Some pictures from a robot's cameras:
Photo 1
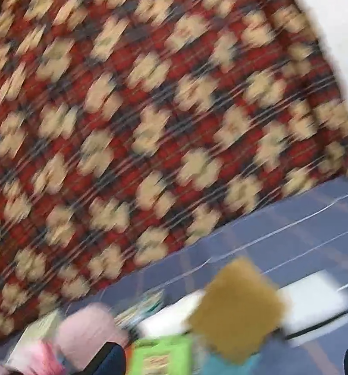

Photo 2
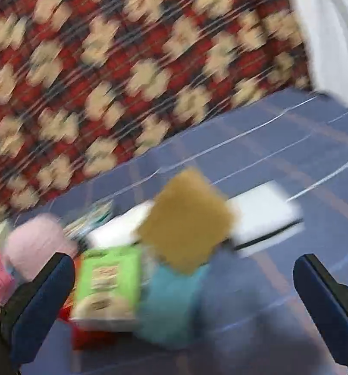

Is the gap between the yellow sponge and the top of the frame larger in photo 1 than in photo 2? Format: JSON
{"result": "yes"}
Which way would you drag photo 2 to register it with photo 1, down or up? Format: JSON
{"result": "down"}
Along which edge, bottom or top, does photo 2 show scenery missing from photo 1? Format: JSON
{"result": "bottom"}
